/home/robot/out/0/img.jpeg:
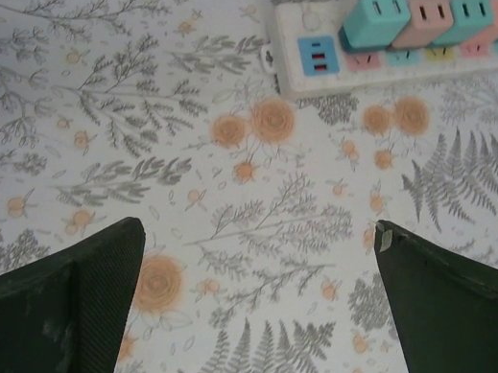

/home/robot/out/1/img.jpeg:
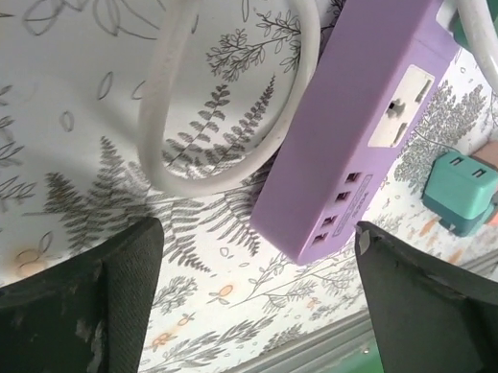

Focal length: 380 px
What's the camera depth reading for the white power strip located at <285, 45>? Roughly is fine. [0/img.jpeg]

I'd estimate 32 centimeters.

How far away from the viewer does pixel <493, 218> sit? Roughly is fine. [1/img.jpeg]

I'd say 38 centimeters.

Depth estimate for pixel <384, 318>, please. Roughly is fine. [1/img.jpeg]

Looks like 11 centimeters.

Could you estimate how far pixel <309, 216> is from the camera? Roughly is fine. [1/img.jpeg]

About 16 centimeters from the camera.

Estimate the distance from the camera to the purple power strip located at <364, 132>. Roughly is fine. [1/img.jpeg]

14 centimeters, roughly.

